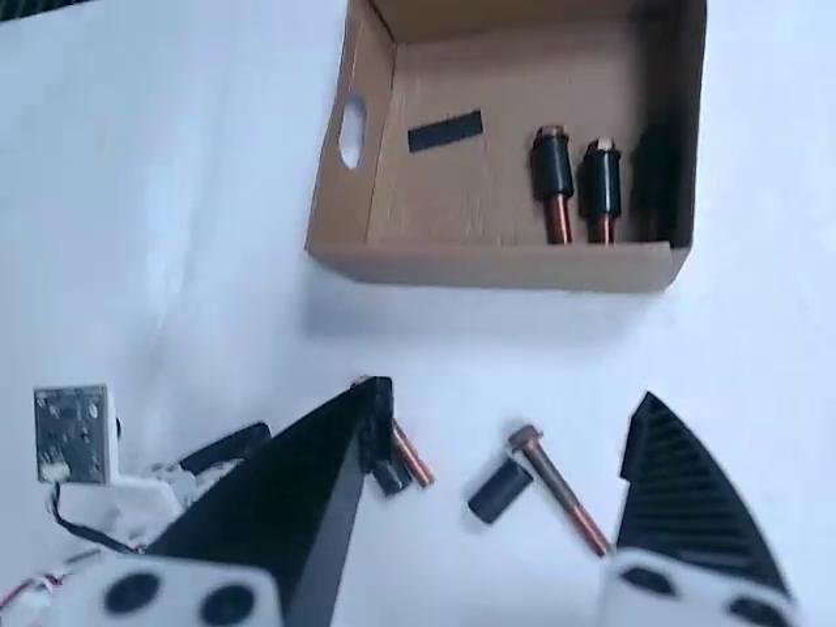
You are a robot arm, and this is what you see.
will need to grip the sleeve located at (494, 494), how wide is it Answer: approx. 16 mm
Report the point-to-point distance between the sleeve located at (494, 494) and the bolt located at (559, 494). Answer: approx. 33 mm
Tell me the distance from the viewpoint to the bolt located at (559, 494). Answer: approx. 296 mm
